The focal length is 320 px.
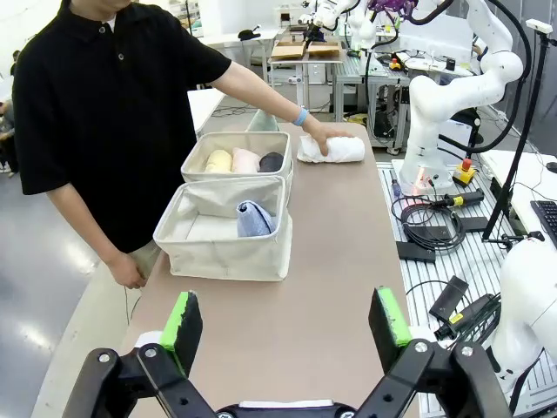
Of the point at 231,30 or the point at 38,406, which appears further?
the point at 231,30

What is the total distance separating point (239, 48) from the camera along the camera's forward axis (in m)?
4.20

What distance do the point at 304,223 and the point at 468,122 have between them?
6.586 ft

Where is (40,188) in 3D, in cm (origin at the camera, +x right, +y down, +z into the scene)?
(-51.7, -5.3, 55.0)

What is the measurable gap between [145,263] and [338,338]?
2.175 feet

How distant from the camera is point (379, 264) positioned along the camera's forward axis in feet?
2.29

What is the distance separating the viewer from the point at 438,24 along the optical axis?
6.718 ft

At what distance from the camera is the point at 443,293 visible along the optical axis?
2.514 feet

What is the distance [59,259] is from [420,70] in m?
3.15

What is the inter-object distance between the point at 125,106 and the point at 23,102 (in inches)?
9.78

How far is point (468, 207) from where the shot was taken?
1009mm

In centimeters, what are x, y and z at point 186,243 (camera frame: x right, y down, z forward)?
(-18.7, 6.3, 62.9)

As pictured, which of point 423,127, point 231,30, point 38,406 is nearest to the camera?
point 423,127

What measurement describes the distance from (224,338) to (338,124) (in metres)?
0.96

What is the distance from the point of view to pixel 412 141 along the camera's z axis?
1.05 m

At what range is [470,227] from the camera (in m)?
0.93

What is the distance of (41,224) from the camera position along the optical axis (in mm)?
2346

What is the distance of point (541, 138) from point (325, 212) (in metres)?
3.43

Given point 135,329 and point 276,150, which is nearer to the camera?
point 135,329

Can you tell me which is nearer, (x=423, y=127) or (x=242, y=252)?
(x=242, y=252)

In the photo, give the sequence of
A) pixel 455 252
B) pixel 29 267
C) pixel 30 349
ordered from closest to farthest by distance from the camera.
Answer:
pixel 455 252 → pixel 30 349 → pixel 29 267

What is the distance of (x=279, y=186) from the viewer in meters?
0.77

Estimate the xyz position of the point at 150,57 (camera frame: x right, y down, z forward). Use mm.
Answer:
(-308, -376, 655)
